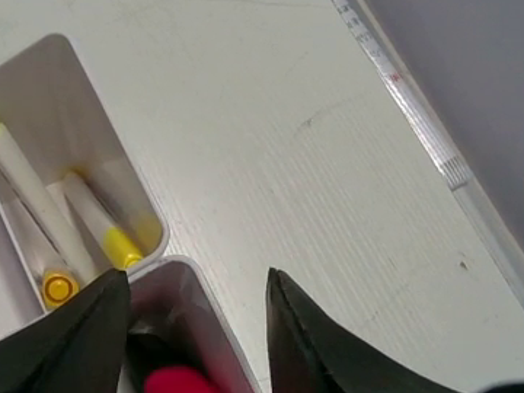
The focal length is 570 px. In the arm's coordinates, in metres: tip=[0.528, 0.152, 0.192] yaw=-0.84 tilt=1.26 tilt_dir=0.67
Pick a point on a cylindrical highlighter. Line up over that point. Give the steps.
Cylindrical highlighter: at (121, 249)
Where the gripper would land: (161, 343)
Error right in the image ≈ -0.019 m
Error up in the image ≈ 0.034 m
Image right, in the arm's axes = (cos(yaw), sin(yaw)) = (cos(-0.84), sin(-0.84)) = (0.667, -0.745)
Image up, in the arm's axes = (-sin(yaw), cos(yaw)) = (0.745, 0.667)
Move = error right × image right + error up × image up = -0.019 × (0.667, -0.745) + 0.034 × (0.745, 0.667) = (0.013, 0.037) m
New position = tip + move = (0.528, 0.152) + (0.013, 0.037) = (0.541, 0.189) m
Length of the move = √(0.013² + 0.037²) = 0.039 m
Lined up before moving (within 0.02 m)? 0.039 ≥ 0.02, so no
